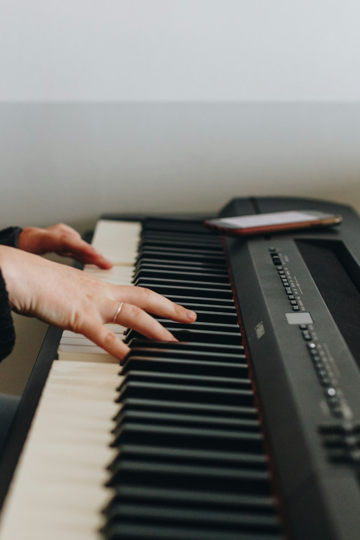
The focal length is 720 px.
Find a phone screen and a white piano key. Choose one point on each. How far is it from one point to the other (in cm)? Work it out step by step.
Phone screen: at (268, 219), depth ≈ 65.7 cm
White piano key: at (109, 326), depth ≈ 55.0 cm
Difference in the image plane ≈ 16.1 cm
Depth difference = 65.7 − 55.0 = 10.7 cm
Distance = √(difference in the image plane² + depth difference²) = √(16.1² + 10.7²) = 19.3 cm
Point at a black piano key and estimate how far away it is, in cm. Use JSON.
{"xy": [192, 517], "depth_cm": 41.2}
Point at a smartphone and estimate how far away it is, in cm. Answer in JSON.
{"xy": [273, 222], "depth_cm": 64.7}
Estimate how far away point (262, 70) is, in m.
0.721
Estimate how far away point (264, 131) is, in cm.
74.2
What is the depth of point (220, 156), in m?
0.752
